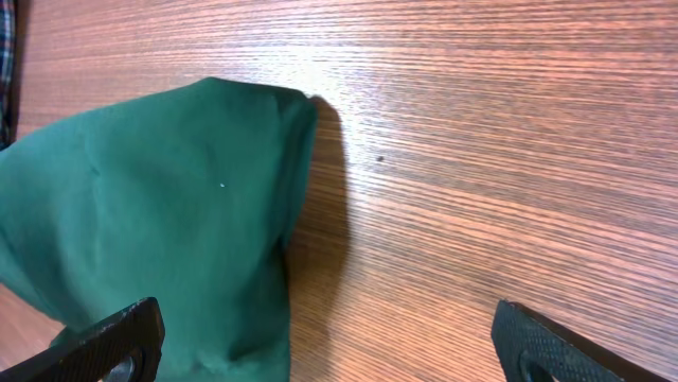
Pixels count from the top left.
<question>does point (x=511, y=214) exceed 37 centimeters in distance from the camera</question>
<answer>No</answer>
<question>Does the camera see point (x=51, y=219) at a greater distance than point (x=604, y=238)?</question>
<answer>Yes</answer>
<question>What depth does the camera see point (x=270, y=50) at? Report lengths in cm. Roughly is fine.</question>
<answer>It's roughly 21 centimeters from the lens.</answer>
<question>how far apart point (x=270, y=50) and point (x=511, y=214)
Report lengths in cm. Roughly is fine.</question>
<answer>That's roughly 17 centimeters.</answer>
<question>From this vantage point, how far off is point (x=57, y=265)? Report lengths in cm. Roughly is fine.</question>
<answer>About 20 centimeters.</answer>
